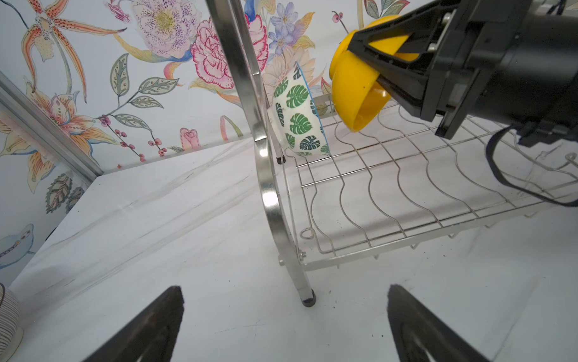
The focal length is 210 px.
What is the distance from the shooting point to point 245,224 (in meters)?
0.32

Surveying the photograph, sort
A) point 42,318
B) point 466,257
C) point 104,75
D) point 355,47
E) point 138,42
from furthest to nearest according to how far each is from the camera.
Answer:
point 104,75 → point 138,42 → point 42,318 → point 466,257 → point 355,47

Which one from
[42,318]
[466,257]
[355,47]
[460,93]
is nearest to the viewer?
[460,93]

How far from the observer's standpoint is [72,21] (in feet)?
1.19

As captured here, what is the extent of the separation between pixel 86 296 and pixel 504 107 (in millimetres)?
481

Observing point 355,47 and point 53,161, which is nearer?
point 355,47

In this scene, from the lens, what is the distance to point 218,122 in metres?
0.51

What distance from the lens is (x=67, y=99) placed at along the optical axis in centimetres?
44.1

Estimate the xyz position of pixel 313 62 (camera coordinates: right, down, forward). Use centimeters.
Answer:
(5.1, -23.4, 44.6)

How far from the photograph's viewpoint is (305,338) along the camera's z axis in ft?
0.68

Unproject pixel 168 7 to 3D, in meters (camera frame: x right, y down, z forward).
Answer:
(-0.214, -0.286, 0.367)

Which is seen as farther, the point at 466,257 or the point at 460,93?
the point at 466,257

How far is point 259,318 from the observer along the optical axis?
0.746 feet

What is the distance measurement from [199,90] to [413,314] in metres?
0.51

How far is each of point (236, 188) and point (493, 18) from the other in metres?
0.34

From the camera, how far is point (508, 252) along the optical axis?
0.22 meters

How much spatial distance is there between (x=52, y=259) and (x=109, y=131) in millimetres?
274

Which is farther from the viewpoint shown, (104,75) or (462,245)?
(104,75)

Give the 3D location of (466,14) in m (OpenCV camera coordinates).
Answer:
(0.104, -0.091, 0.125)

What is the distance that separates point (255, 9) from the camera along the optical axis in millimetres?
383

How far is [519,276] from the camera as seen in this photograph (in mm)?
205

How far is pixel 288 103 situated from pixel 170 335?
214mm

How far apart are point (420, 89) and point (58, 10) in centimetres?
56.9
